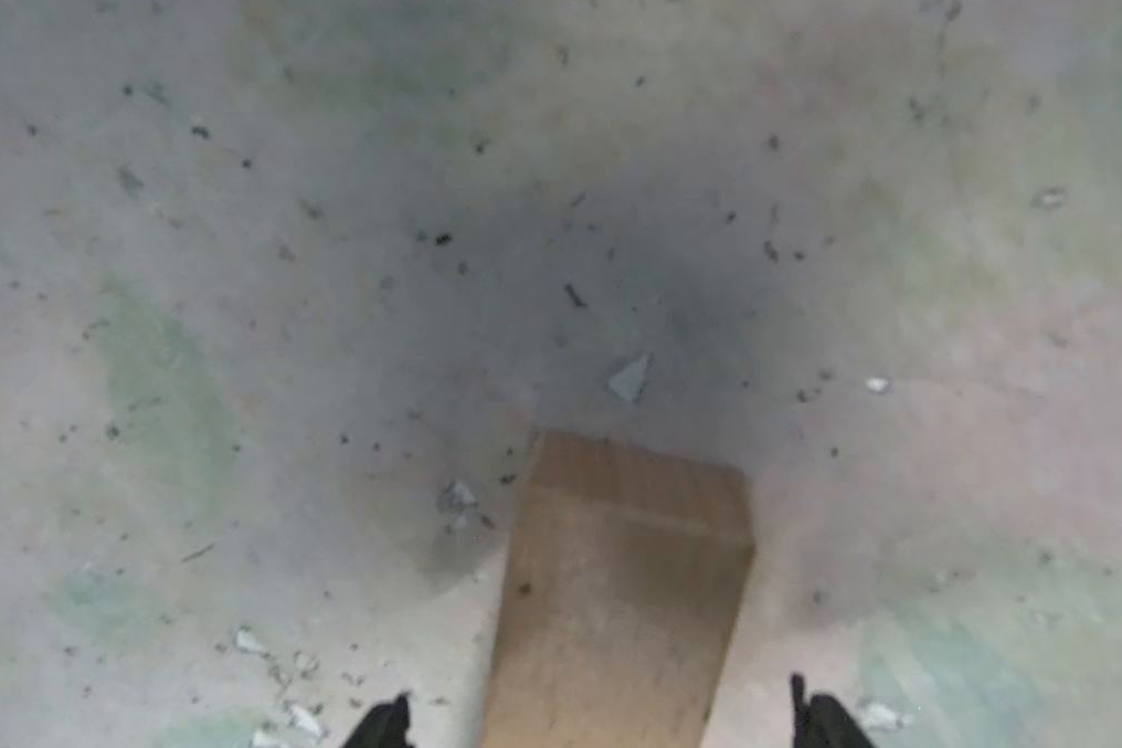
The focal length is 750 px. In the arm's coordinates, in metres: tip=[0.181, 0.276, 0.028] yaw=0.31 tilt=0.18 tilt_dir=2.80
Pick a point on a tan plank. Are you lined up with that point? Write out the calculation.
Tan plank: at (607, 651)
Going straight down, the gripper lands at: (588, 727)
Offset right in the picture ≈ 0.002 m
Offset up in the picture ≈ 0.013 m
Picture right, in the arm's axes = (cos(yaw), sin(yaw)) = (cos(0.31), sin(0.31)) = (0.952, 0.305)
Picture up, in the arm's axes = (-sin(yaw), cos(yaw)) = (-0.305, 0.952)
Move = offset right × picture right + offset up × picture up = 0.002 × (0.952, 0.305) + 0.013 × (-0.305, 0.952) = (-0.002, 0.013) m
Target = tip + move = (0.181, 0.276) + (-0.002, 0.013) = (0.179, 0.289) m
Distance to move = √((-0.002)² + 0.013²) = 0.013 m
Lined up (within 0.02 m)? 0.013 < 0.02, so yes
